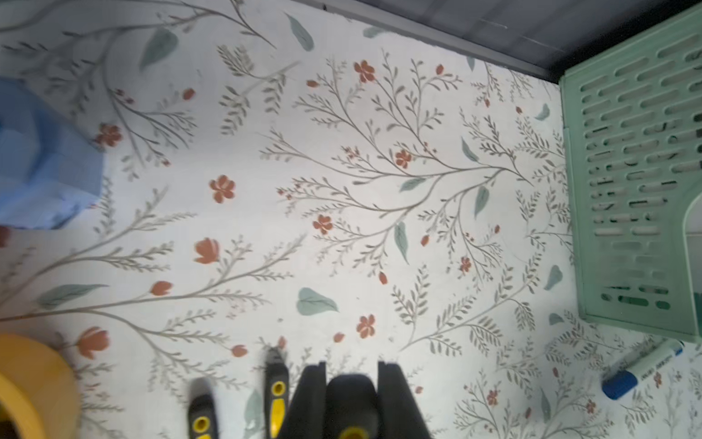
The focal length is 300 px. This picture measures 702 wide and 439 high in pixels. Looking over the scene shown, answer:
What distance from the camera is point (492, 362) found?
0.913ft

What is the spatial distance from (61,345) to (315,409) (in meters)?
0.176

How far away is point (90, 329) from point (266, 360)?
101mm

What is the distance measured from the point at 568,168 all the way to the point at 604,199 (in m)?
0.047

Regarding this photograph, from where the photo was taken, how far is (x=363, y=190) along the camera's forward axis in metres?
0.244

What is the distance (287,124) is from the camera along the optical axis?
0.224 m

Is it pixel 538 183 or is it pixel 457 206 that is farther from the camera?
pixel 538 183

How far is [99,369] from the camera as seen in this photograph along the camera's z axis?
174mm

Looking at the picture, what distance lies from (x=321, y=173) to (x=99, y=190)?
0.448 ft

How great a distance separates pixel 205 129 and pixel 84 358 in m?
0.143

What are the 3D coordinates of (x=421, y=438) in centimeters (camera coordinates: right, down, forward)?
(1.5, 4.3, 6.6)

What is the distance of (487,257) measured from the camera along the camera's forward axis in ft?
0.942

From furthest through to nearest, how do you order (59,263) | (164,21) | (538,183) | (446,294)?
1. (538,183)
2. (446,294)
3. (164,21)
4. (59,263)

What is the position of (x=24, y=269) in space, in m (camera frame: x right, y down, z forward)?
(-0.176, 0.025, 0.163)

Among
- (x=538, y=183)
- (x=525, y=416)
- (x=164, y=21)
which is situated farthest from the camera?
(x=538, y=183)

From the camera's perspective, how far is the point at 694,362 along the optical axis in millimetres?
404

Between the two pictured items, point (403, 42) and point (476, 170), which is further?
point (476, 170)

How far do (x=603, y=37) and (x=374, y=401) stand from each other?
419 millimetres

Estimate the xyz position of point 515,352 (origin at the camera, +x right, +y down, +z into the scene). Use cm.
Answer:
(15.3, 11.5, 28.9)

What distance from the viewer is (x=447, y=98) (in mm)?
283

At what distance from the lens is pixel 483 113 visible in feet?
0.981

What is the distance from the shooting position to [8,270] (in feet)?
0.528

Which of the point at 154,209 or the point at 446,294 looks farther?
the point at 446,294
